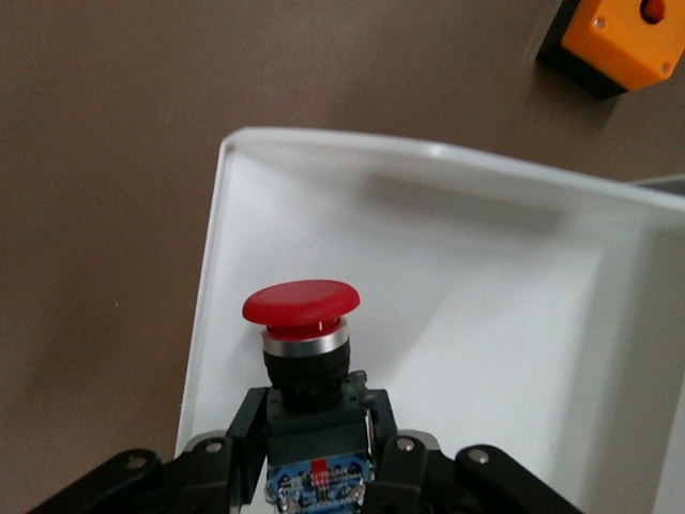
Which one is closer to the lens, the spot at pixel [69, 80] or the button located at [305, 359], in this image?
The button located at [305, 359], it seems.

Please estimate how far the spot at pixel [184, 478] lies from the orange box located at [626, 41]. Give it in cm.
Approximately 38.0 cm.

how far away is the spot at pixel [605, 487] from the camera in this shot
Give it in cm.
It's 21.3 cm away.

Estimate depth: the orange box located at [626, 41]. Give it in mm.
Looks like 299 mm.

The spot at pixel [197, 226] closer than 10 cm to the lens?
no

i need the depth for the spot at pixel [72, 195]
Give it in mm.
Around 307 mm.

